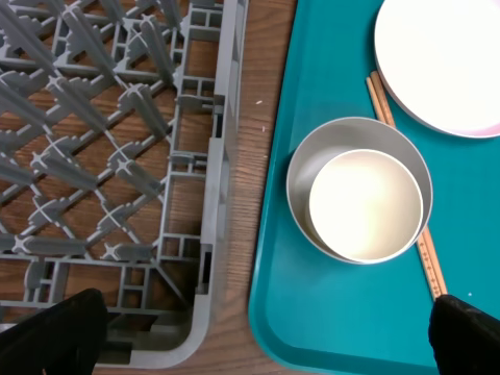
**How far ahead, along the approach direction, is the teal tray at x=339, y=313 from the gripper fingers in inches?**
5.8 in

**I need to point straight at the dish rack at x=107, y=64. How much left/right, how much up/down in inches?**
left 5.4 in and up 1.7 in

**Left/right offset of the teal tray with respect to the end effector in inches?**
right 2.4 in

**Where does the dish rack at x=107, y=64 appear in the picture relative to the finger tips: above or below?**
above

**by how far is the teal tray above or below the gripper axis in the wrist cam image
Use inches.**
down 6.1 in

